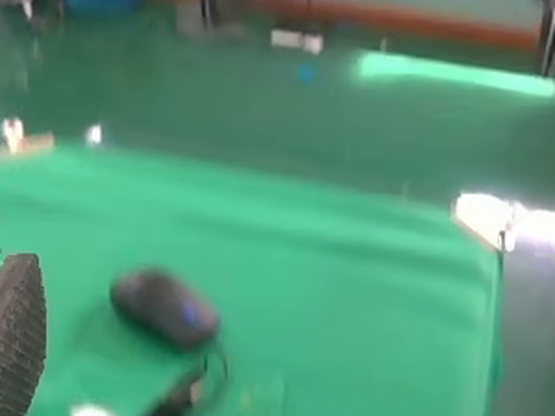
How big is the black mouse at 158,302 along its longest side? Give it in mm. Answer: about 98mm
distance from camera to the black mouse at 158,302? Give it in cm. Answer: about 70.0cm
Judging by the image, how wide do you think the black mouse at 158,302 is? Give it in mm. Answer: about 52mm
